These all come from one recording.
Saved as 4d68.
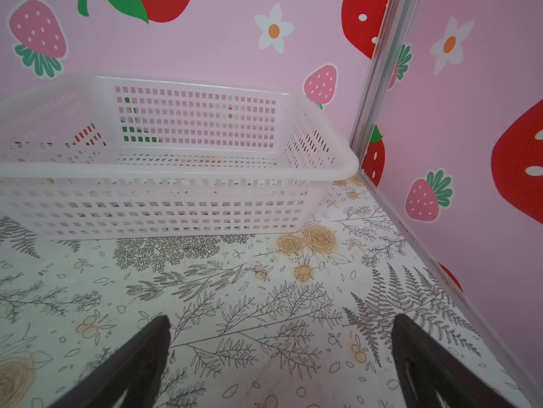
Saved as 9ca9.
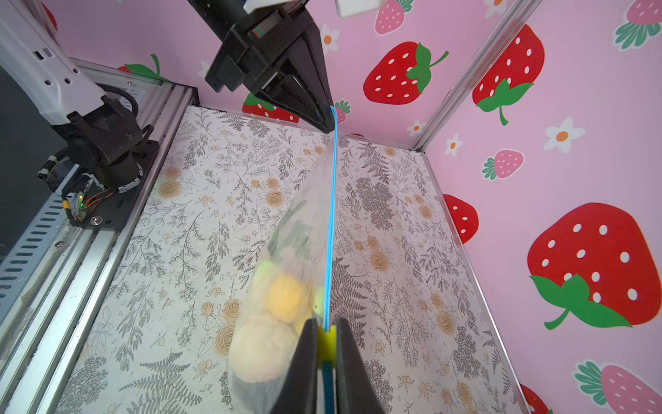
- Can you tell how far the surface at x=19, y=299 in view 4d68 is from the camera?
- About 20.3 centimeters from the camera.
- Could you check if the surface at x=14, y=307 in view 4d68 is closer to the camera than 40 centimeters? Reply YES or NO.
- YES
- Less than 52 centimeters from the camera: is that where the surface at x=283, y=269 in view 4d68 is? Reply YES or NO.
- YES
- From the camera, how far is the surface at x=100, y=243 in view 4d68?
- Depth: 25.3 centimeters.
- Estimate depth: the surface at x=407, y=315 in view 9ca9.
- The depth is 46.2 centimeters.
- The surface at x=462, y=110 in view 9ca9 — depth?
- The depth is 68.4 centimeters.
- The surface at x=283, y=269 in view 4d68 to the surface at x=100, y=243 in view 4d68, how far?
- Just about 19.7 centimeters.
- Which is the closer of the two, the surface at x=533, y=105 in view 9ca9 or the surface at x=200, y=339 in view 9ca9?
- The surface at x=200, y=339 in view 9ca9, by the look of it.
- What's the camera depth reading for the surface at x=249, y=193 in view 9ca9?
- The camera is 50.8 centimeters from the surface at x=249, y=193 in view 9ca9.
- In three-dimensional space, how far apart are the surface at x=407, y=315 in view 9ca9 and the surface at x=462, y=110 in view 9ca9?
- Somewhere around 56.7 centimeters.
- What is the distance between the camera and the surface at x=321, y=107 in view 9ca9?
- The camera is 20.9 centimeters from the surface at x=321, y=107 in view 9ca9.
